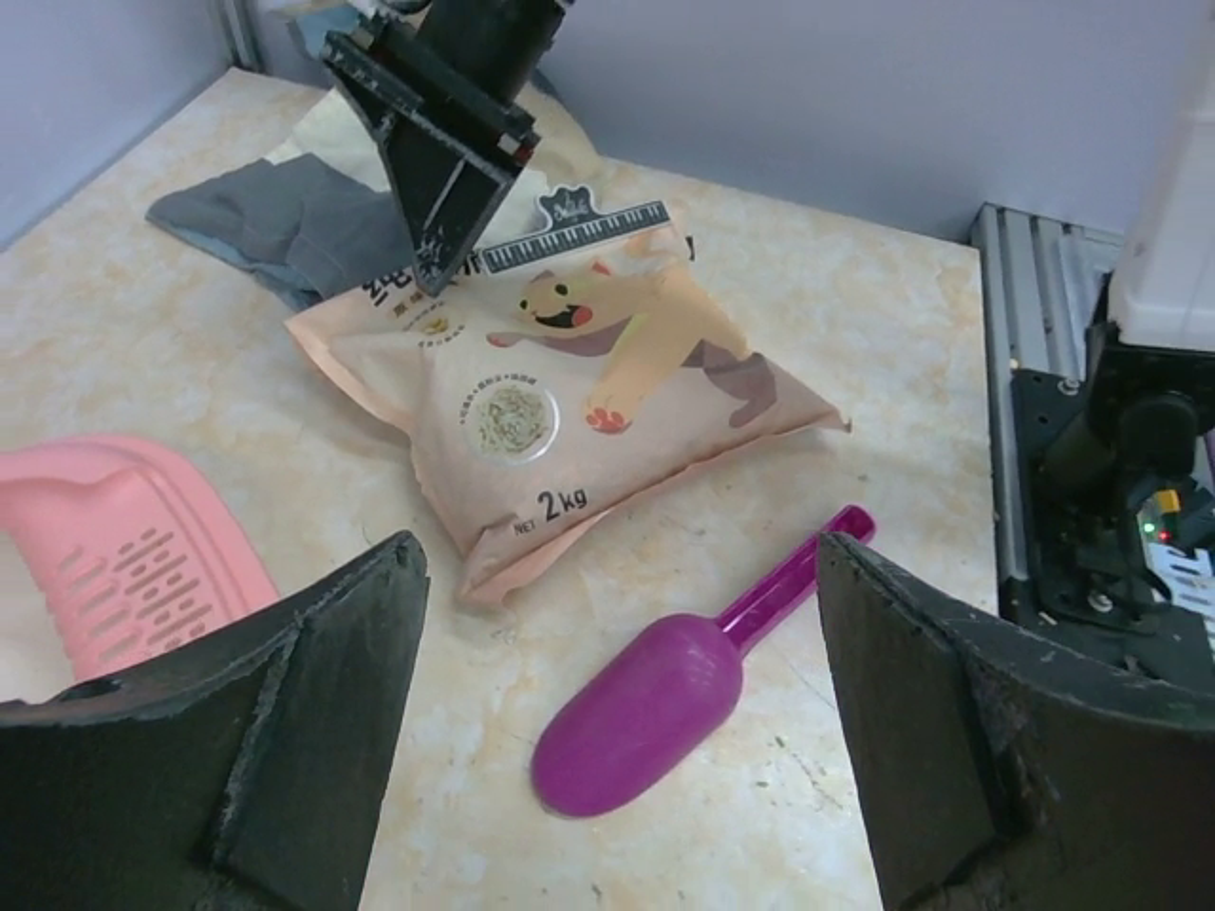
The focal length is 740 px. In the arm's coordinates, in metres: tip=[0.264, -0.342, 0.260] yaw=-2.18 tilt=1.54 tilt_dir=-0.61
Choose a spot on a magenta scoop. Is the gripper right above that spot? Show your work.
Magenta scoop: pixel (669, 691)
Spot straight below the gripper: (597, 824)
Gap right in the image ≈ 0.031 m
Gap up in the image ≈ 0.050 m
Image right, in the arm's axes = (cos(yaw), sin(yaw)) = (cos(-2.18), sin(-2.18)) = (-0.572, -0.820)
Image up, in the arm's axes = (-sin(yaw), cos(yaw)) = (0.820, -0.572)
Move = gap right · image right + gap up · image up = 0.031 · (-0.572, -0.820) + 0.050 · (0.820, -0.572) = (0.023, -0.054) m
Target = tip + move = (0.264, -0.342) + (0.023, -0.054) = (0.287, -0.396) m
Length of the move = √(0.023² + (-0.054)²) = 0.059 m
Lined up (within 0.02 m)? 0.059 ≥ 0.02, so no
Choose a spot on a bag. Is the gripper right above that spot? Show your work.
Bag: pixel (572, 374)
Spot straight below the gripper: (597, 824)
Gap right in the image ≈ -0.020 m
Gap up in the image ≈ 0.204 m
Image right, in the arm's axes = (cos(yaw), sin(yaw)) = (cos(-2.18), sin(-2.18)) = (-0.572, -0.820)
Image up, in the arm's axes = (-sin(yaw), cos(yaw)) = (0.820, -0.572)
Move = gap right · image right + gap up · image up = -0.020 · (-0.572, -0.820) + 0.204 · (0.820, -0.572) = (0.179, -0.100) m
Target = tip + move = (0.264, -0.342) + (0.179, -0.100) = (0.443, -0.442) m
Length of the move = √(0.179² + (-0.100)²) = 0.205 m
Lined up (within 0.02 m)? 0.205 ≥ 0.02, so no
